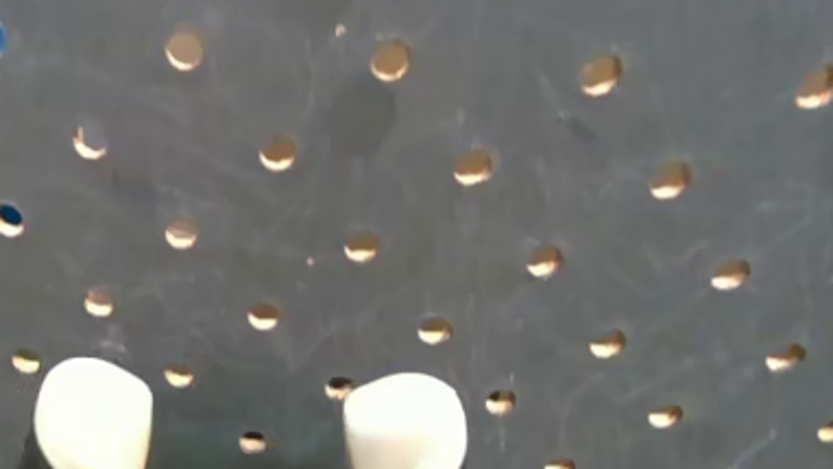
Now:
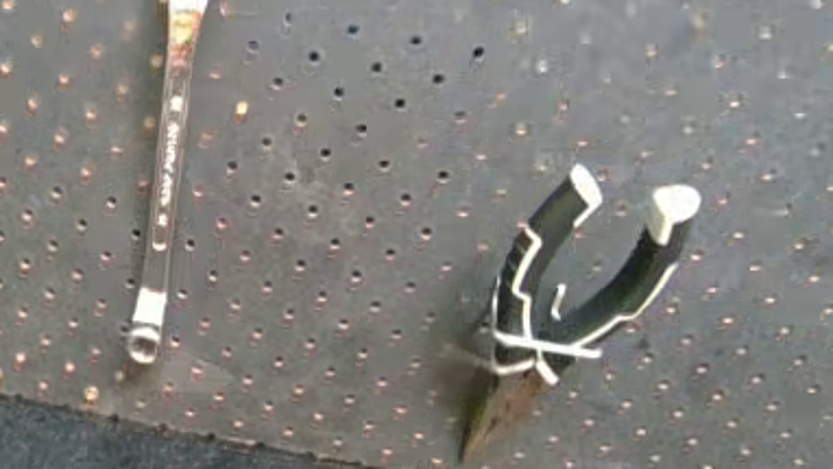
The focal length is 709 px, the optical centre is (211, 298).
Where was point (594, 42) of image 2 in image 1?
[115, 146]
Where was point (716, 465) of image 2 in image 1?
out of view
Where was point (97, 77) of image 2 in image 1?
out of view
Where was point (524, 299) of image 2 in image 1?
out of view
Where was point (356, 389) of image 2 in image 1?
out of view
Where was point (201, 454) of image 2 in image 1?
out of view
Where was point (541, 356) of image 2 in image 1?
out of view
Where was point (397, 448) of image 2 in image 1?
out of view
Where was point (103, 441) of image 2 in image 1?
out of view
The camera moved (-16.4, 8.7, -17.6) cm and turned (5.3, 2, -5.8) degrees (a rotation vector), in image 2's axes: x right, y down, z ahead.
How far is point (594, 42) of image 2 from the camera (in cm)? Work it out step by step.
Same point in image 1: (115, 146)
Lens distortion: small
Corrected for the turn = (115, 146) rotated by (-5.3, -2, 5.8) degrees = (104, 203)
Shift in x = 104 - 594 = -490 px
Pixels from centre = 104 - 211 = -107 px
Depth = (focal length * move right - pixels from centre * move ahead) / shift = (709 * (-16.4) - (-107) * (-17.6)) / (-490) = (-11627.6 - 1883.2) / (-490) = -13510.8 / (-490) = 27.6 cm
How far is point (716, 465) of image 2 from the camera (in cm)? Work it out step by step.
Same point in image 1: out of view, so can't triangulate
Estimated depth ~ 34.6 cm
